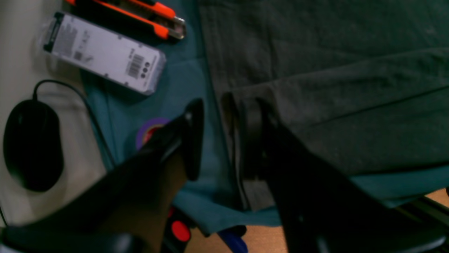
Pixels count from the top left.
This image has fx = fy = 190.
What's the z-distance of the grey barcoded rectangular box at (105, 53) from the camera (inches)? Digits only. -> 7.7
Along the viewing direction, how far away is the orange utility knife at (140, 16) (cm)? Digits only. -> 19.9
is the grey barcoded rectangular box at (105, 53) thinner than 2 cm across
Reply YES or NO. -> NO
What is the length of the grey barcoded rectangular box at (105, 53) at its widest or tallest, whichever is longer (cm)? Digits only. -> 13.7
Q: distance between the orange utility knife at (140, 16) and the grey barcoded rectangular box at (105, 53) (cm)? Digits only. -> 5.3
